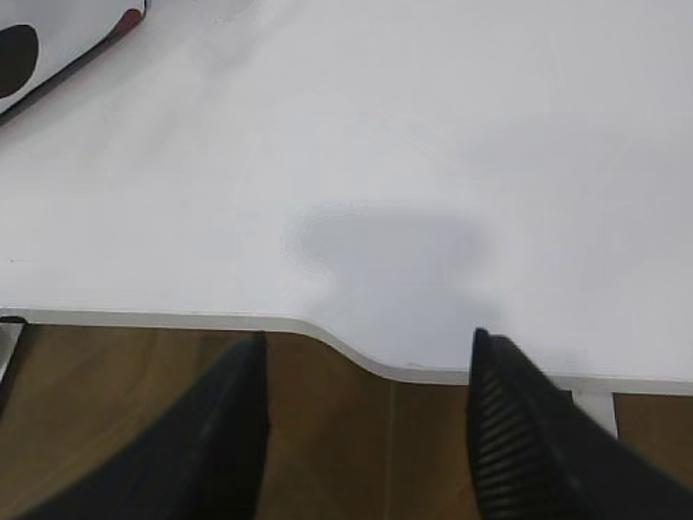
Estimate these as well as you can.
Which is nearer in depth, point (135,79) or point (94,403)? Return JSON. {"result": "point (135,79)"}
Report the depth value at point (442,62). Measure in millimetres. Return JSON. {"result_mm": 430}
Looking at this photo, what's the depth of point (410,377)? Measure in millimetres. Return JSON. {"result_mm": 332}
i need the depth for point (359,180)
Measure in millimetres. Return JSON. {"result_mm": 384}
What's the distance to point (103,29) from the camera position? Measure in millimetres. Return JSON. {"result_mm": 441}
